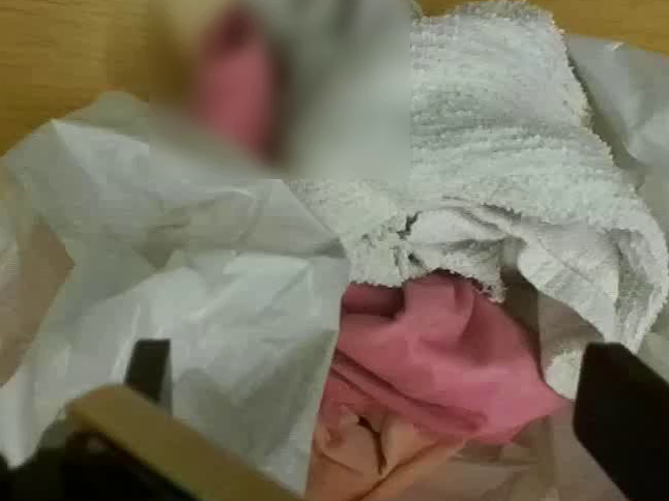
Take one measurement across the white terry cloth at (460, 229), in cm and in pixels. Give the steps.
True span ≈ 9.2 cm
Edges: (377, 284), (599, 139)
Span in the image = √((599 − 377)² + (284 − 139)²) = 265 px
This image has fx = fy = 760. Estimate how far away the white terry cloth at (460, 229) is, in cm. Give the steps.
Depth = focal length × true span / span in the image = 760 × 9.2 / 265 = 26.4 cm
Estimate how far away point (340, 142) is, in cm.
25.8
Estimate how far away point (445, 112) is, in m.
0.258
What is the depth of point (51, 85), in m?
0.326
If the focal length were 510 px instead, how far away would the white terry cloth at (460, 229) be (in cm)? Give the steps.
Depth = focal length × true span / span in the image = 510 × 9.2 / 265 = 17.7 cm
